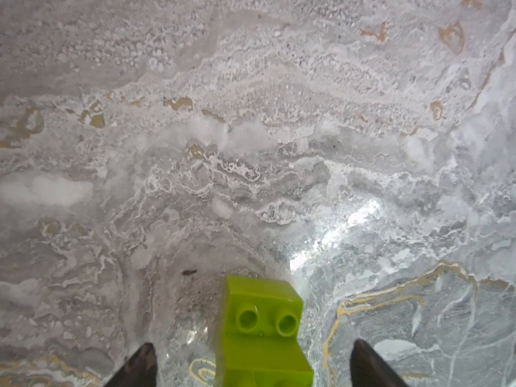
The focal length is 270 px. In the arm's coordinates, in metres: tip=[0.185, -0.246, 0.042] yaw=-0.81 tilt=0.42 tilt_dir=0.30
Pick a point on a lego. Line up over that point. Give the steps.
Lego: at (264, 372)
Where the gripper would land: (255, 353)
Gap right in the image: about 0.002 m
Gap up in the image: about -0.003 m
Image right, in the arm's axes = (cos(yaw), sin(yaw)) = (cos(-0.81), sin(-0.81)) = (0.689, -0.724)
Image up, in the arm's axes = (-sin(yaw), cos(yaw)) = (0.724, 0.689)
Move = gap right * image right + gap up * image up = 0.002 * (0.689, -0.724) + (-0.003) * (0.724, 0.689) = (-0.001, -0.004) m
Target = tip + move = (0.185, -0.246) + (-0.001, -0.004) = (0.184, -0.250) m
Length of the move = sqrt((-0.001)^2 + (-0.004)^2) = 0.004 m
Lined up to begin with (within 0.02 m)? 0.004 < 0.02, so yes
